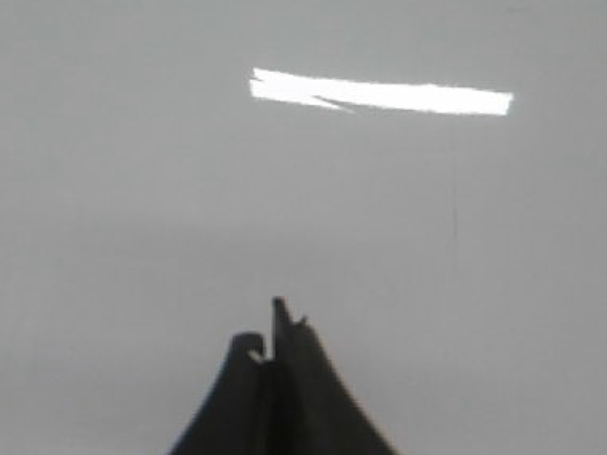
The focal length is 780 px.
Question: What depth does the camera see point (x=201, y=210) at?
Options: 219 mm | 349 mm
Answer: 349 mm

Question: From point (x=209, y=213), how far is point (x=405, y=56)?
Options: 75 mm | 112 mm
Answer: 112 mm

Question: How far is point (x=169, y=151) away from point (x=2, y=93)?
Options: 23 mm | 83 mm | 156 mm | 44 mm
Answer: 83 mm

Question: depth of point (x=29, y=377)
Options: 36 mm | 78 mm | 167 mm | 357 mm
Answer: 357 mm

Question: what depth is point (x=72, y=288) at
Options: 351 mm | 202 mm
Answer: 351 mm

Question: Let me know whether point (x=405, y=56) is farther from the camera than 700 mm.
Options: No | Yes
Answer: No

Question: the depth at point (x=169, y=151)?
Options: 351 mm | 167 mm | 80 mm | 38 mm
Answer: 351 mm

